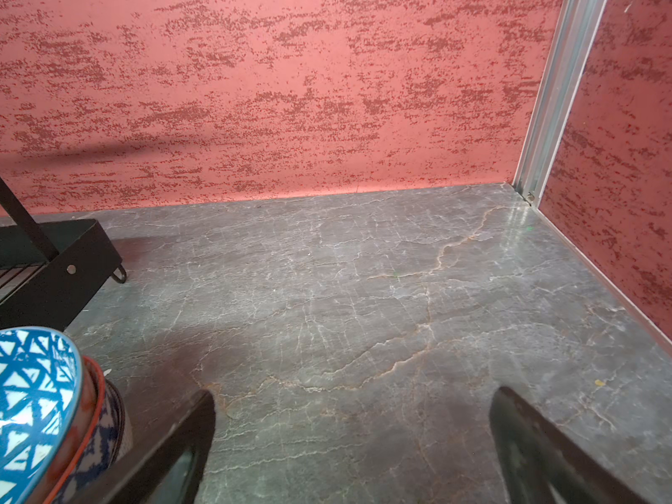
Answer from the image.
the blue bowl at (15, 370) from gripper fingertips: 191 mm.
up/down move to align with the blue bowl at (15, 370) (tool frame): 39 mm down.
